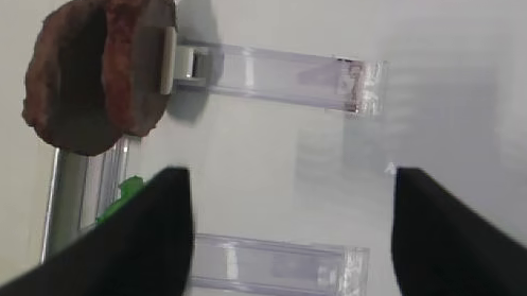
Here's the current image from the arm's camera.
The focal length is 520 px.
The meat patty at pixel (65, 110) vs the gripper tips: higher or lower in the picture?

In the picture, the meat patty at pixel (65, 110) appears higher than the gripper tips.

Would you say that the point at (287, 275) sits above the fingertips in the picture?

No.

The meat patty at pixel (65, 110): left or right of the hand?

Pretty sure it's left.

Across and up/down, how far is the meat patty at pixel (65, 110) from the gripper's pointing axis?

You'd move 4.6 in left and 1.5 in down.

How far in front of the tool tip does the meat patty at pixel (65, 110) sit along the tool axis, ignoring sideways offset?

That'd be 5.6 in.

